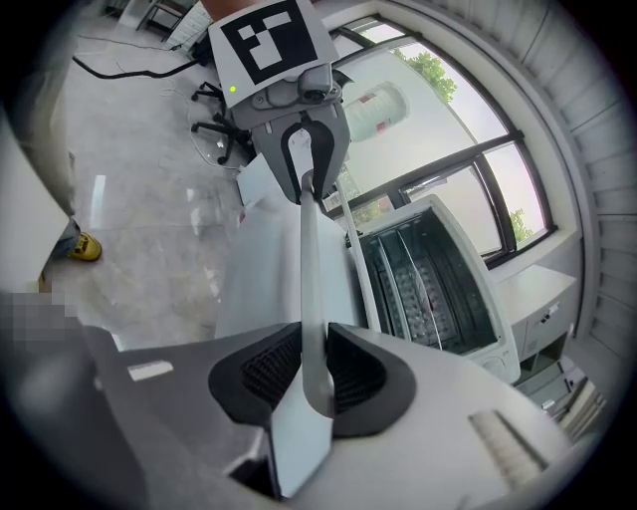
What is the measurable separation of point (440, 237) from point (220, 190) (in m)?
1.18

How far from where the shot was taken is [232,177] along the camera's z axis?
1005mm

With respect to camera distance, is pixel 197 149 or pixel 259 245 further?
pixel 197 149

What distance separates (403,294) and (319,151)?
48.4 cm

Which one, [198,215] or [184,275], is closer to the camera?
[184,275]

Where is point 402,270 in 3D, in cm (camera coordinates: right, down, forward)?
(31.0, 6.7, 49.2)

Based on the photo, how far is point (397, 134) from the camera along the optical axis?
102.6 cm

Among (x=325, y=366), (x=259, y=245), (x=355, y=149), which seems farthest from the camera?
(x=355, y=149)

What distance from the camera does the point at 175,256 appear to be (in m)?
0.56

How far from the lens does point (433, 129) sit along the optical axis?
2.882 ft

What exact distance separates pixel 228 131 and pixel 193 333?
142.1 centimetres

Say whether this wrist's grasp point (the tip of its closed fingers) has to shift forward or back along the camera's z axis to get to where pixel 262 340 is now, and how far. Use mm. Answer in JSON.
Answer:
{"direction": "back", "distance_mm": 37}

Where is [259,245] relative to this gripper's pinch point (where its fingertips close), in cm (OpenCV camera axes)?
(-6.4, -6.1, 7.7)

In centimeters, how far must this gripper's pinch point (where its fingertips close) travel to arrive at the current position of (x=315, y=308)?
1.3

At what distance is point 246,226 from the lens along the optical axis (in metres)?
0.20

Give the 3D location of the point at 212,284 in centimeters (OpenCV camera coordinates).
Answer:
(-52.6, 16.8, 67.7)

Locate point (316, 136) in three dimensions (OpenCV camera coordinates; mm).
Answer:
(1, -141, 160)

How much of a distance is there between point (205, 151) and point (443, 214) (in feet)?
4.55

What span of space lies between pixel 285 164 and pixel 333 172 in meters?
0.06

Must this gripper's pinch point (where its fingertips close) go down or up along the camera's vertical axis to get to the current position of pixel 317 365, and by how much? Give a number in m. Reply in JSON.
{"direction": "down", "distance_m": 0.026}

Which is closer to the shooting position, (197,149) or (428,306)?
(428,306)

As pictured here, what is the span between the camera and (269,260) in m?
0.17

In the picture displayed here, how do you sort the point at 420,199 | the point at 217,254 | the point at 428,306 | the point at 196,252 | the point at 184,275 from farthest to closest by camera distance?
the point at 217,254 > the point at 196,252 > the point at 184,275 > the point at 428,306 > the point at 420,199

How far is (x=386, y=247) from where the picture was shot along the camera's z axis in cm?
42.3

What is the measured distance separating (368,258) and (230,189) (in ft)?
3.41

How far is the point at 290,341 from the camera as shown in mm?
84

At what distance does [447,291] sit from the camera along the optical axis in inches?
14.38
